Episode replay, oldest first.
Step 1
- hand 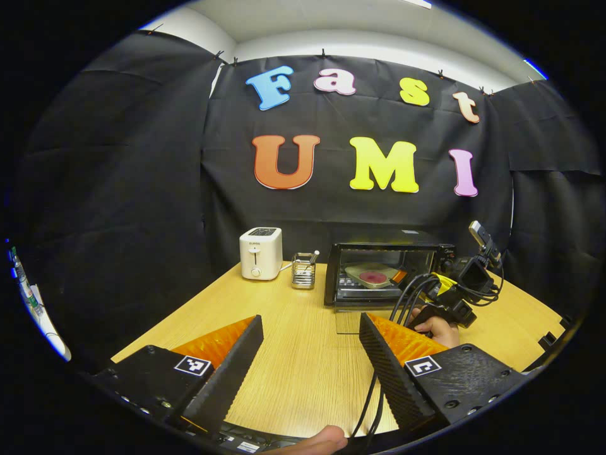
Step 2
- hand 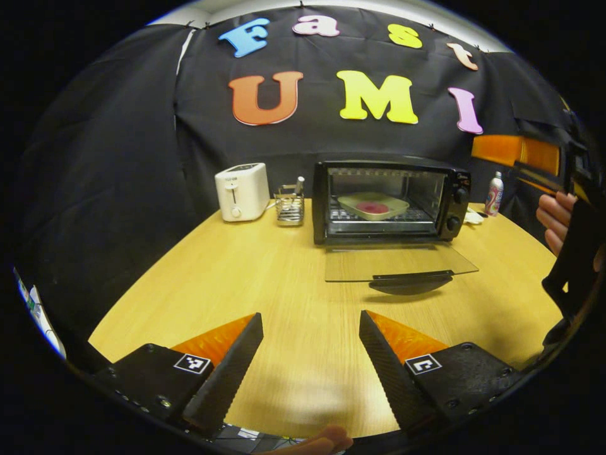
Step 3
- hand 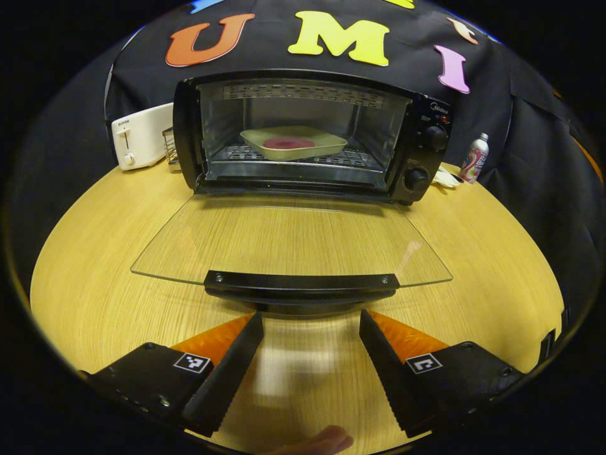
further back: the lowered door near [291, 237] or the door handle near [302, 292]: The lowered door
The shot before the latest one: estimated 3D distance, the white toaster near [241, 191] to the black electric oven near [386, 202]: 369 millimeters
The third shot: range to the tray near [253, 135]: 304 millimeters
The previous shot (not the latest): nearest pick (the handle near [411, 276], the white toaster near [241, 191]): The handle
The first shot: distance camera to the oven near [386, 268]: 577 millimeters
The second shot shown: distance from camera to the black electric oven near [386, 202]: 462 millimeters
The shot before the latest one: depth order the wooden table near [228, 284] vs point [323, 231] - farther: Point [323, 231]
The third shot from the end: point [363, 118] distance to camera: 830 millimeters
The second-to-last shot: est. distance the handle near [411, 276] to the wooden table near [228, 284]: 293 millimeters
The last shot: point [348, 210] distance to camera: 266 millimeters
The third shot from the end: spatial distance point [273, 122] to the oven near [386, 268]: 865 millimeters
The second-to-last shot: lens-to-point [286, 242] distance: 443 millimeters
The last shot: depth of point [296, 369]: 116 millimeters
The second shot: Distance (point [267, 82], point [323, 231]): 740 millimeters
